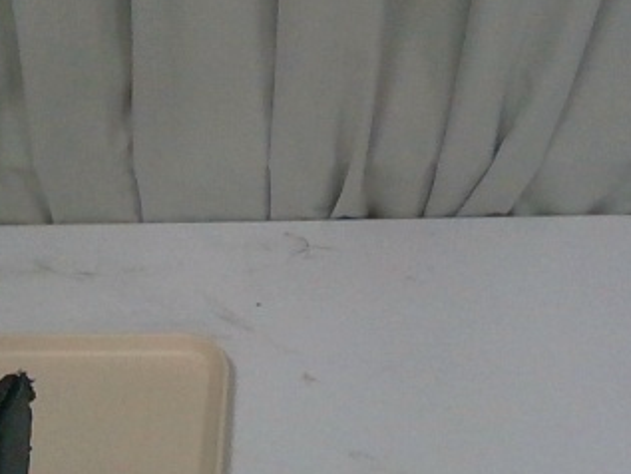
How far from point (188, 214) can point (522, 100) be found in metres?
0.26

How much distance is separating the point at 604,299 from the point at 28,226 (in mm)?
430

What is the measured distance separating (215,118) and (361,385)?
21.1 cm

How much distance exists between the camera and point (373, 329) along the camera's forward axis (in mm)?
524

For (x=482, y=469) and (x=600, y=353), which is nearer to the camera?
(x=482, y=469)

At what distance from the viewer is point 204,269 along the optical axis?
57.3 centimetres

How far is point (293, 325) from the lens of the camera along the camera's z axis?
1.717 feet

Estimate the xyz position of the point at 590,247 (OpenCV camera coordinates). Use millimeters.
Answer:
(203, 7, 606)

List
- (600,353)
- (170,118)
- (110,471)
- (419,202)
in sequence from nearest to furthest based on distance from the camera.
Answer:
(110,471) < (600,353) < (170,118) < (419,202)

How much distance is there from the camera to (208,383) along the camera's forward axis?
47.6cm

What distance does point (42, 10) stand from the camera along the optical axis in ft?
1.58

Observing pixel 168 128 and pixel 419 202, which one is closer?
pixel 168 128

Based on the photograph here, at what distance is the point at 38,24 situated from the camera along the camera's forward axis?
48.9 cm

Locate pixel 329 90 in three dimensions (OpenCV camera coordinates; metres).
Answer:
(0.009, -0.100, 0.538)

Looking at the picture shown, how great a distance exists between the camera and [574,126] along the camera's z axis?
0.58m

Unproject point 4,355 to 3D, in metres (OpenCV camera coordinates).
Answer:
(-0.196, 0.075, 0.489)

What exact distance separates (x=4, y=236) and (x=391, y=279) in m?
0.30

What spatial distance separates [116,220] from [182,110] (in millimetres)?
121

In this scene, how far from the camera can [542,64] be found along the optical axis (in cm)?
53.0

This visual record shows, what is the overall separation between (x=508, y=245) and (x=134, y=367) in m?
0.29

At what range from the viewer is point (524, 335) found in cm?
52.2

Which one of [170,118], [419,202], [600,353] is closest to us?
[600,353]
